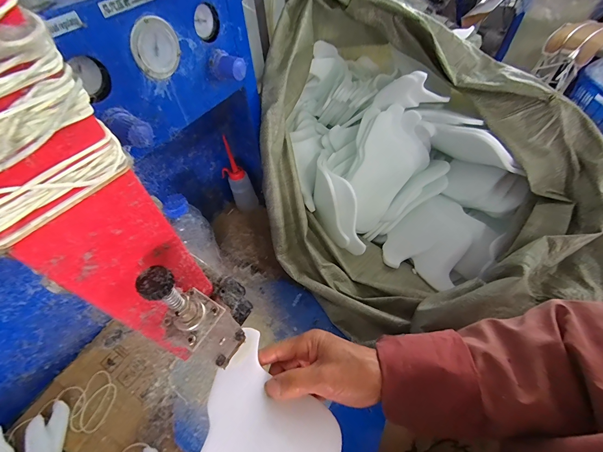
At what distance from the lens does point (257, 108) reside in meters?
0.49

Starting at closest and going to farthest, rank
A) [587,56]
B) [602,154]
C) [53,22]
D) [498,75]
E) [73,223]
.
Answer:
[73,223], [53,22], [602,154], [498,75], [587,56]

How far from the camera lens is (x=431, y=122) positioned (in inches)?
22.19

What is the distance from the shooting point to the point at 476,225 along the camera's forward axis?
57.5 cm

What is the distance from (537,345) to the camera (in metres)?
0.28

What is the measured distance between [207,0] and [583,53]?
1.99m

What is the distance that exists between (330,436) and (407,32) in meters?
0.67

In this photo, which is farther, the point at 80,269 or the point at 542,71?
the point at 542,71

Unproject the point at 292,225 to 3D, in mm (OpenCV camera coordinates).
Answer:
(-17, 0, 537)

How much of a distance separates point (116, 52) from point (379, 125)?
44.6cm

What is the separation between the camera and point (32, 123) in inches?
3.96

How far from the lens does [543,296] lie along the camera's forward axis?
0.42 meters

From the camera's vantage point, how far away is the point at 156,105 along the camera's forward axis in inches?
13.47

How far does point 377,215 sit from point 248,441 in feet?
1.57

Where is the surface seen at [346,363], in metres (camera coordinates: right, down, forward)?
(0.044, 0.133, 0.280)

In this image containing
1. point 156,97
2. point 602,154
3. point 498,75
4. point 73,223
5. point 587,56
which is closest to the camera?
point 73,223

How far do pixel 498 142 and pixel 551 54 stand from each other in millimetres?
1628

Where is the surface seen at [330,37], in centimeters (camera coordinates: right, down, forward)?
(6.4, -41.8, 64.1)

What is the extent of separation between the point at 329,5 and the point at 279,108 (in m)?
0.23

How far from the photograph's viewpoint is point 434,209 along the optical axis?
1.995ft

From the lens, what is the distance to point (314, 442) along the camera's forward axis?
269 mm

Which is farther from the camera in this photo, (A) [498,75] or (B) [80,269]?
(A) [498,75]
